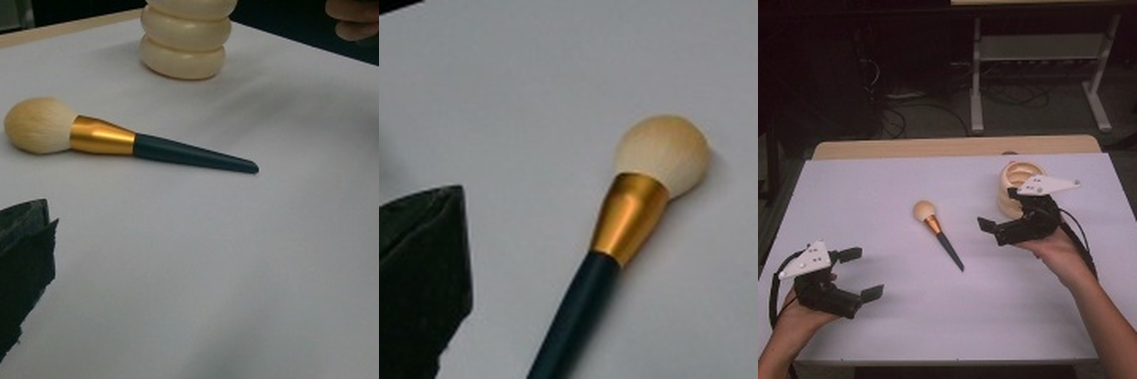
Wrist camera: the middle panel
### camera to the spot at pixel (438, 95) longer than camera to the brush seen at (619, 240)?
yep

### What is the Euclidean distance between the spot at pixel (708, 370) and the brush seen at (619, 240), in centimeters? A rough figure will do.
7 cm

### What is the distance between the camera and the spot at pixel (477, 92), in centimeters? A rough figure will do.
39 cm

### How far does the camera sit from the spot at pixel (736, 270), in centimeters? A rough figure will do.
24 cm

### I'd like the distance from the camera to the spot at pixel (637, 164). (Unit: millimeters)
271 mm

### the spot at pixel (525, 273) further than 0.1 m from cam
yep

